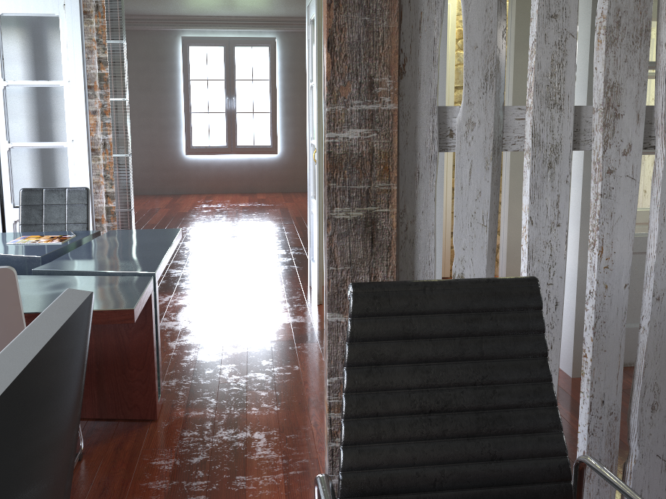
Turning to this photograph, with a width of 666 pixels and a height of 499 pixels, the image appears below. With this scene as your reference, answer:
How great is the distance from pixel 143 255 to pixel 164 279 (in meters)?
2.16

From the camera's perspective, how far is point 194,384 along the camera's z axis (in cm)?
334

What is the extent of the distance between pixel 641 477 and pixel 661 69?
1164mm

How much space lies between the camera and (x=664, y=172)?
5.70 feet

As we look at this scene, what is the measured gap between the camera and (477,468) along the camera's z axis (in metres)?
1.36

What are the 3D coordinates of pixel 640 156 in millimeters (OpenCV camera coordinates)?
(824, -251, 1717)

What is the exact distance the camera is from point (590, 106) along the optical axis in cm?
169

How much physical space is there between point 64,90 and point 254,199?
599 centimetres

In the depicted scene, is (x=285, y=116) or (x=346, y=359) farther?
(x=285, y=116)

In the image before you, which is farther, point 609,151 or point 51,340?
point 609,151

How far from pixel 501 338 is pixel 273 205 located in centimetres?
850

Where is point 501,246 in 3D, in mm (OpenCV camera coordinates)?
(1123, -21, 4285)

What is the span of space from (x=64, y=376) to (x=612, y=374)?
5.53ft

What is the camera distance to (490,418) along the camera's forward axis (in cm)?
138

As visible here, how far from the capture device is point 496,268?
5500 millimetres

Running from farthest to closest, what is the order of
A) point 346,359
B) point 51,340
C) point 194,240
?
point 194,240, point 346,359, point 51,340

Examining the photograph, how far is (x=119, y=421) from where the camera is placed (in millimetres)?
2962

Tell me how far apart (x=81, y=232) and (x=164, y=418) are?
1.53m

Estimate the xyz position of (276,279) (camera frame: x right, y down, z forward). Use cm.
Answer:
(-48, 25, 543)

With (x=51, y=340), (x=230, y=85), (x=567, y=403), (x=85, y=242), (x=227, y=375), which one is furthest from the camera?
(x=230, y=85)

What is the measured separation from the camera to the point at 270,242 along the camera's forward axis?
6.93 m

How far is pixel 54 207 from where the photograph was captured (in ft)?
13.3

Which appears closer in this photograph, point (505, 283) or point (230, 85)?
point (505, 283)
